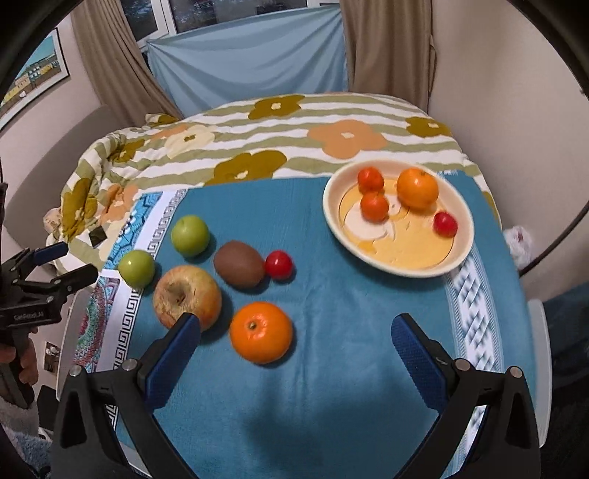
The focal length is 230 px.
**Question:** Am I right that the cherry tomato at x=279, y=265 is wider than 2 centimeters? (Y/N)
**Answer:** Y.

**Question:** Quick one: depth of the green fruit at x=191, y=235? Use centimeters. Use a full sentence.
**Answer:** The z-distance from the camera to the green fruit at x=191, y=235 is 25.3 centimeters.

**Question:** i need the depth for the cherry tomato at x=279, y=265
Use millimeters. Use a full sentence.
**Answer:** The depth of the cherry tomato at x=279, y=265 is 232 millimeters.

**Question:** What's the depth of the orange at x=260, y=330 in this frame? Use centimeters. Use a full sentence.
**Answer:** The range from the camera to the orange at x=260, y=330 is 17.8 centimeters.

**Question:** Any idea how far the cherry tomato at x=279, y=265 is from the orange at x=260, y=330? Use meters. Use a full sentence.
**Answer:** The segment joining the cherry tomato at x=279, y=265 and the orange at x=260, y=330 has a length of 0.076 meters.

